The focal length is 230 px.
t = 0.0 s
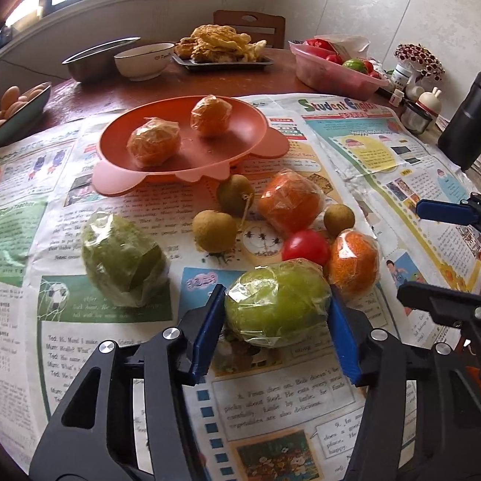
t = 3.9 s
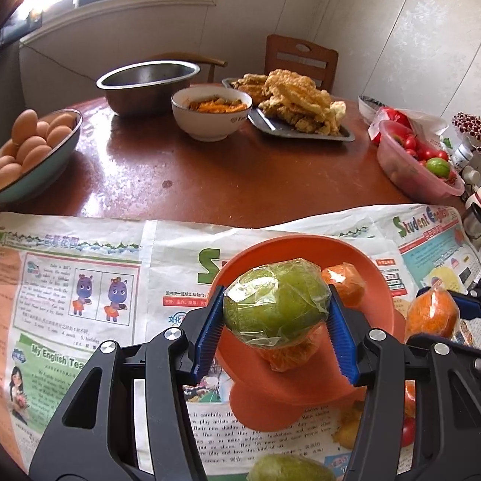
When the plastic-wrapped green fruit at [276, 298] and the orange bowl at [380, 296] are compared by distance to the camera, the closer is the plastic-wrapped green fruit.
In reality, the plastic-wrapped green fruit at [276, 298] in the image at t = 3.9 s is 5.0 cm wide.
